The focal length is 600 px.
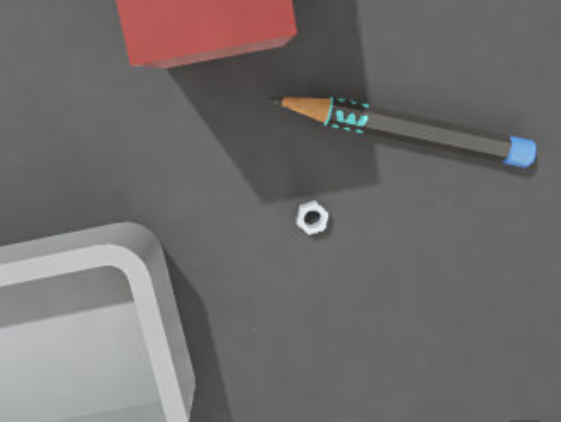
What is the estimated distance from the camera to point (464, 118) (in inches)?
8.13

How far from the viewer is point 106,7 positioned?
0.19m

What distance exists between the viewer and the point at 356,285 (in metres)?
0.22

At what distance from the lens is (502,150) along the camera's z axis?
201 mm

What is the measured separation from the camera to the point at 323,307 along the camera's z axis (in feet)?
0.72

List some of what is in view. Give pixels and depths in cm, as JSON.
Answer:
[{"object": "nut", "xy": [317, 225], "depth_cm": 20.8}, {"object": "tray", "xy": [31, 354], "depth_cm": 21.4}, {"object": "pencil", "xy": [413, 130], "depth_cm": 19.8}]

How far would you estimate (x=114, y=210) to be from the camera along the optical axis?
207mm

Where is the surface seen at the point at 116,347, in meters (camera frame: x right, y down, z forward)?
(-0.060, 0.050, 0.215)

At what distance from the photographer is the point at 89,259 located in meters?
0.18

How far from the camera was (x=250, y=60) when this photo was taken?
19.9cm

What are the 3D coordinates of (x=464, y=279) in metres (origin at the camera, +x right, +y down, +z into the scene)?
(0.066, 0.025, 0.219)
